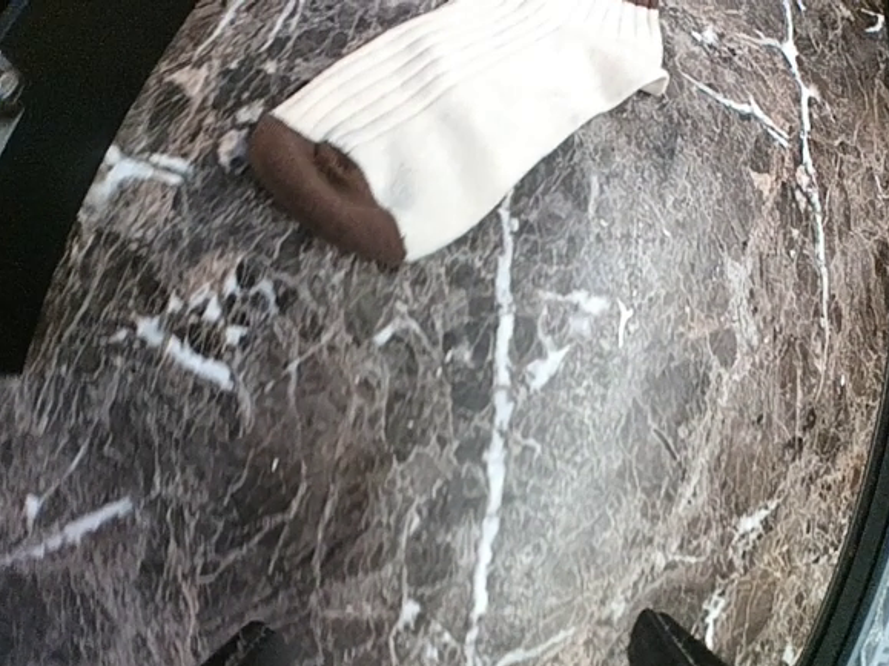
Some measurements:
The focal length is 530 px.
Moving straight along its axis, the tool tip reaches the level of the sock located at 404,145 after 12.1 cm.
The planar move that aligns the end effector with the sock located at 404,145 is 1.8 cm to the left and 8.9 cm up.
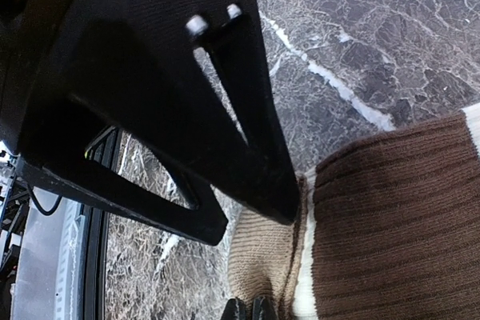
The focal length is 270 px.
The planar move that aligns the end effector with the sock located at 402,250 is 4.7 cm to the right and 3.4 cm up.
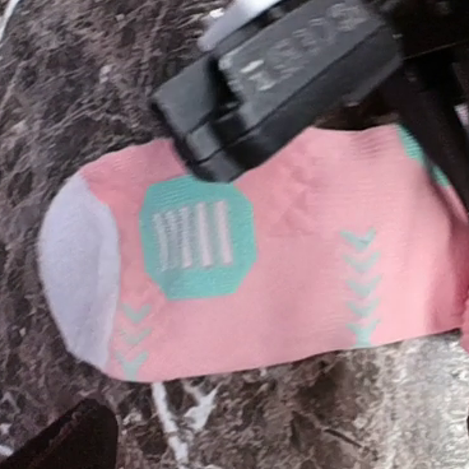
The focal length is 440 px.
The planar move that aligns the end effector with the sock located at 335,247 is 1.6 cm to the right and 0.7 cm up.
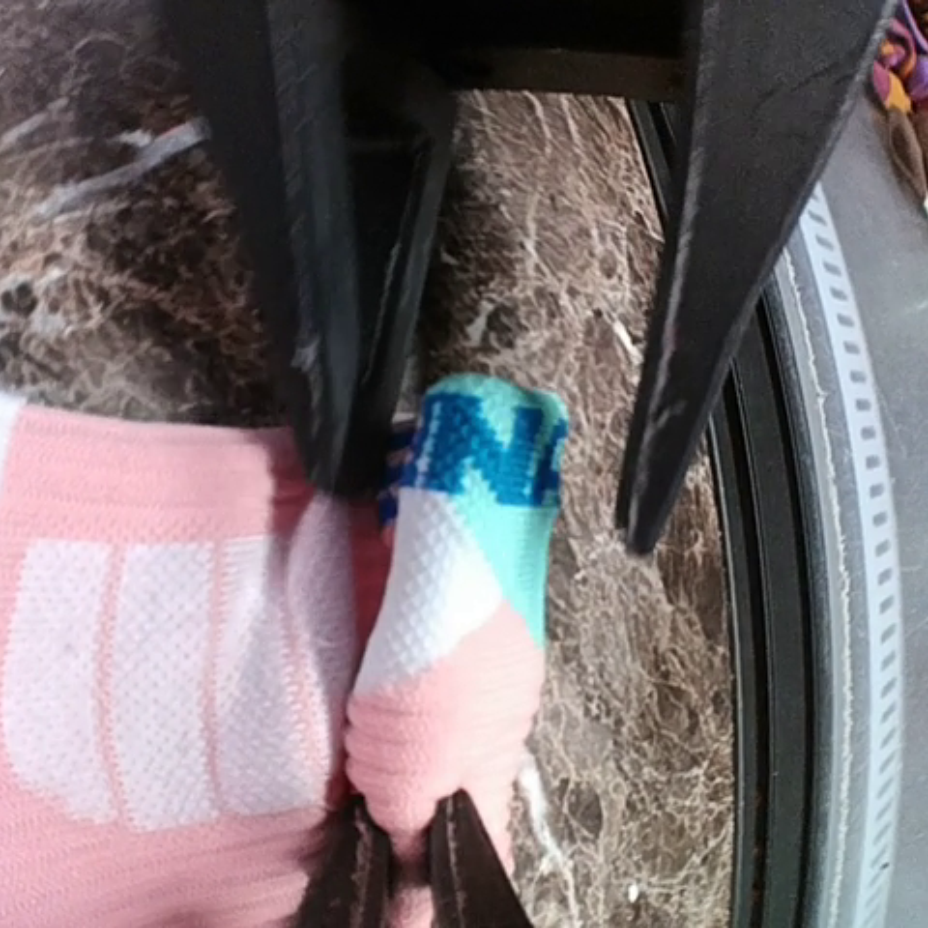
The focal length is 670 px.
The planar move that aligns the end effector with the sock located at 441,710 is 0.4 cm to the right and 2.7 cm up.
